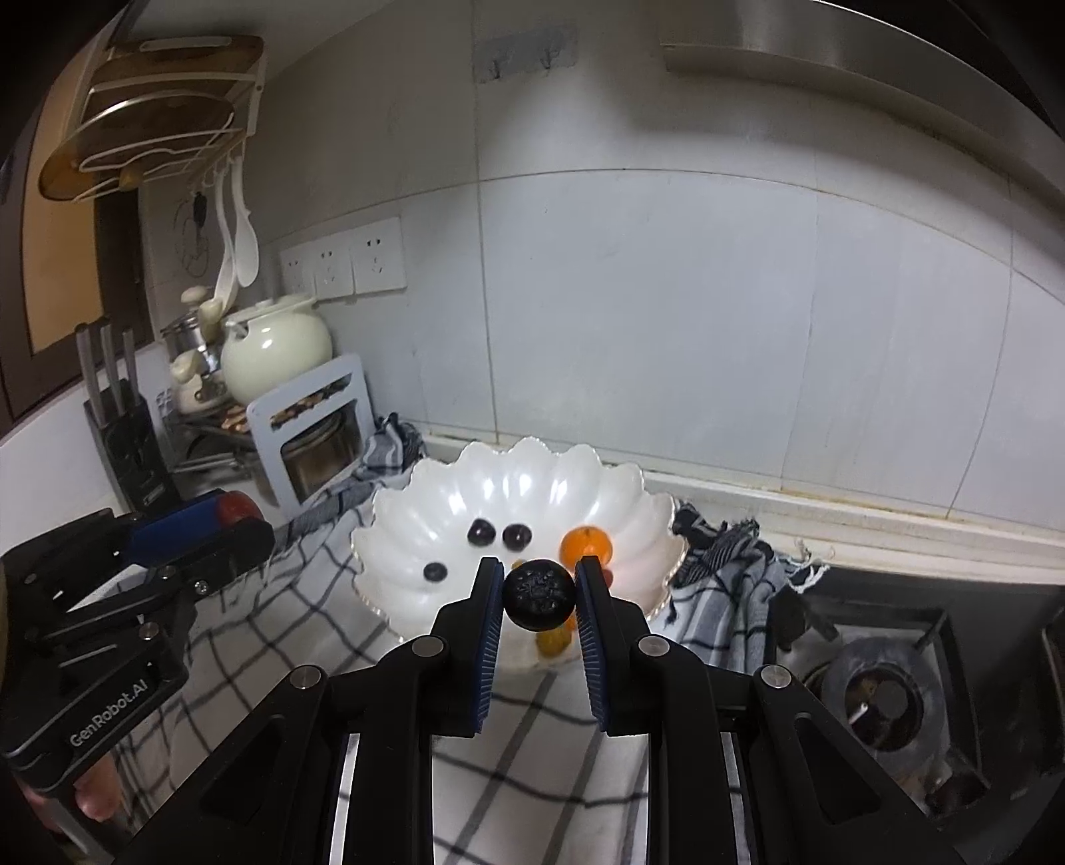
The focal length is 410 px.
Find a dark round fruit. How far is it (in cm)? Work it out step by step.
Position in the image: (538, 589)
Endpoints: (539, 559), (539, 631)
Span in the image = 631 - 559 = 72 px
True span ≈ 2.1 cm
Distance = focal length * true span / span in the image = 410 * 2.1 / 72 = 12.0 cm
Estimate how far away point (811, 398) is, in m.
0.337
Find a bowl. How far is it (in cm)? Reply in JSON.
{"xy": [538, 488], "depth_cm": 44.7}
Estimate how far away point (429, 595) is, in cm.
34.3
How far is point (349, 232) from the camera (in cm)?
42.9
